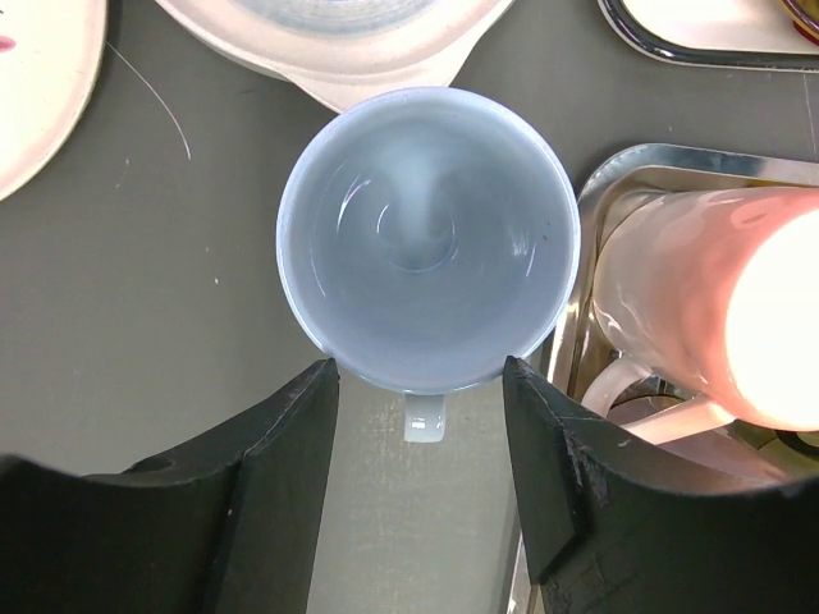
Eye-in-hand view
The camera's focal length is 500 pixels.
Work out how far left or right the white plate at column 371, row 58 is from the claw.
Left: 2.0 cm
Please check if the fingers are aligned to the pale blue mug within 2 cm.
Yes
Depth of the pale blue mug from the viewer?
Roughly 19.7 cm
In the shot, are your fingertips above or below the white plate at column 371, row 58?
Below
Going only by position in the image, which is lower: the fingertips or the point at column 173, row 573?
The point at column 173, row 573
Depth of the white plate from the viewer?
Roughly 20.2 cm
